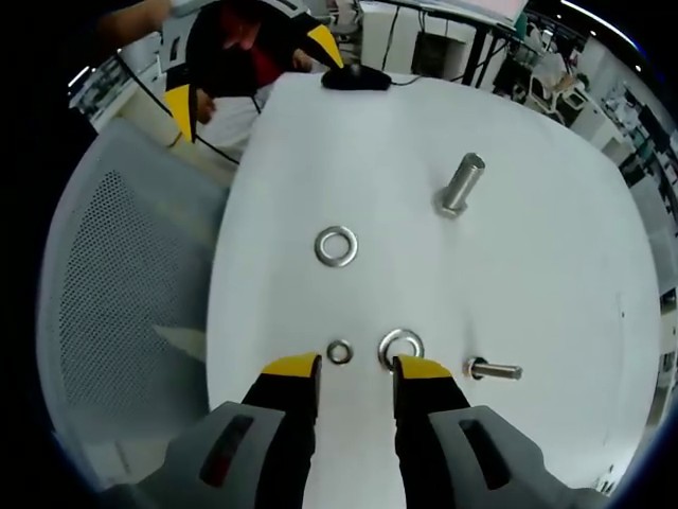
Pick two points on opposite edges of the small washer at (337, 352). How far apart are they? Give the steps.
Actual size ≈ 2.0 cm
Edge pixels: (326, 352), (353, 352)
Apparent size = 353 - 326 = 27 px
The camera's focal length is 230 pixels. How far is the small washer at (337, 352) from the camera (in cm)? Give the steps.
Distance from the camera = focal length · actual size / apparent size = 230 · 2.0 / 27 = 17.0 cm
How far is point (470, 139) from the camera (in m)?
0.24
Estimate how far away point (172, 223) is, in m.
0.16
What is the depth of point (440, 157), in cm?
22.5
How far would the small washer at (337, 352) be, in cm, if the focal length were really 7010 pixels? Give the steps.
Distance from the camera = focal length · actual size / apparent size = 7010 · 2.0 / 27 = 519.3 cm
